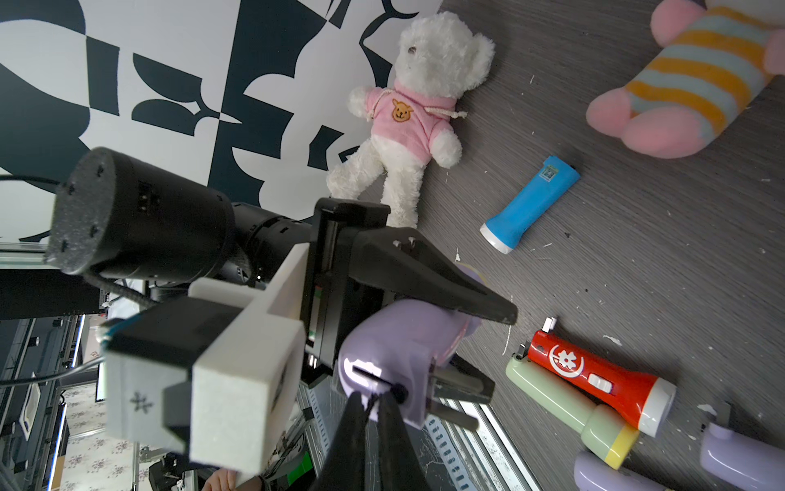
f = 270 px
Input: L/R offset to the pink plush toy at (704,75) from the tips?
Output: 9.5 inches to the right
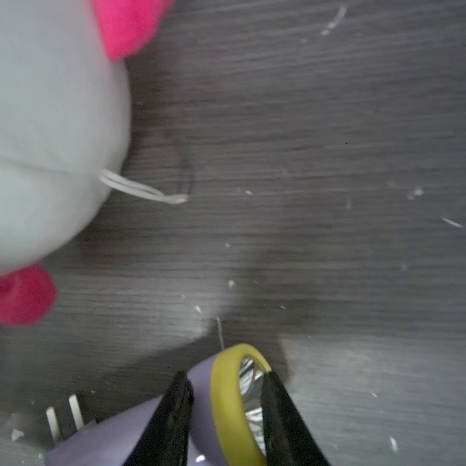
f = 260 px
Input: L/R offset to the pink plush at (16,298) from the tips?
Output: 3.3 inches to the left
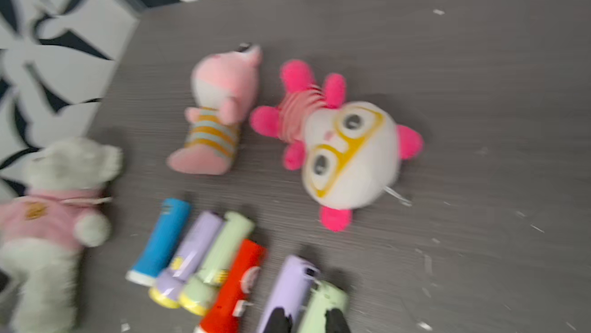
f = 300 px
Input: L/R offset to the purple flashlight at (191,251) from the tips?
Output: 6.3 inches to the left
